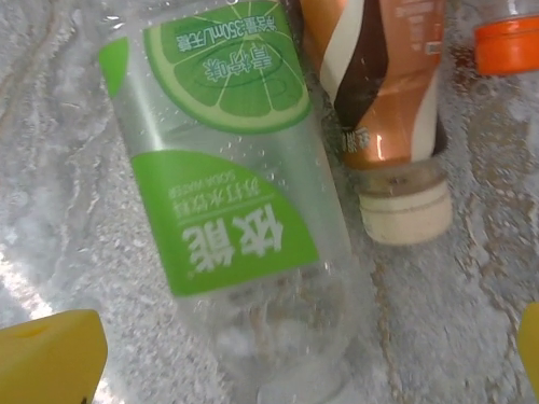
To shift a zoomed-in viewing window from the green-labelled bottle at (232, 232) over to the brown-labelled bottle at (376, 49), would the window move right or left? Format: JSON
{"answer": "right"}
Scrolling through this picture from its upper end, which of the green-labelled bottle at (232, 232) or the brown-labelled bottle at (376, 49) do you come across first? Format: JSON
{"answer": "the brown-labelled bottle"}
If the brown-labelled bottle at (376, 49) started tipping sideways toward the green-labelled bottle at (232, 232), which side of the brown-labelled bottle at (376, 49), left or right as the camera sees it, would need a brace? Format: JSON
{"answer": "left"}
